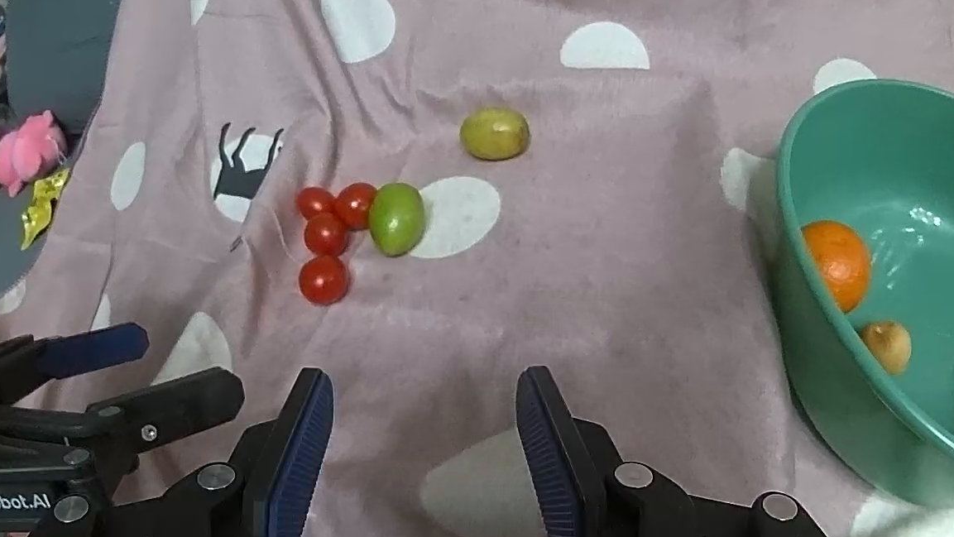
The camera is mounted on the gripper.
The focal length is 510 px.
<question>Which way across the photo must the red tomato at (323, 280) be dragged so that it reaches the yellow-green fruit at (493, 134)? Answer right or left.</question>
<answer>Right</answer>
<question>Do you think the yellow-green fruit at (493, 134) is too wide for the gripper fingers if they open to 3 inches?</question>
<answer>No</answer>
